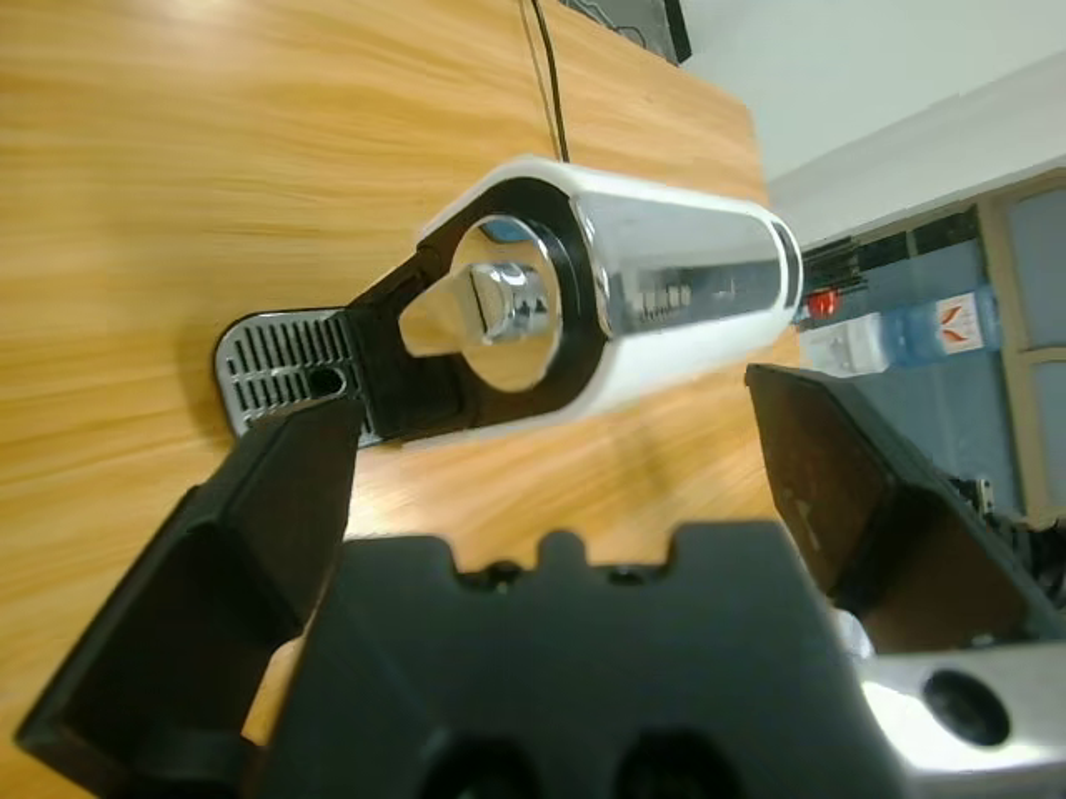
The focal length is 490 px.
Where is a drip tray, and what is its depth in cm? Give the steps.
Position in the image: (283, 362)
Endpoints: (218, 384), (348, 341)
Size in the image = √((348 − 218)² + (384 − 341)²) = 137 px
Actual size ≈ 7.1 cm
Distance = focal length × actual size ÷ size in the image = 490 × 7.1 ÷ 137 = 25.4 cm
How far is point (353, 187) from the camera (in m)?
0.335
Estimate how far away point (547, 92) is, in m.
0.487
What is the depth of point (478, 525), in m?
0.376
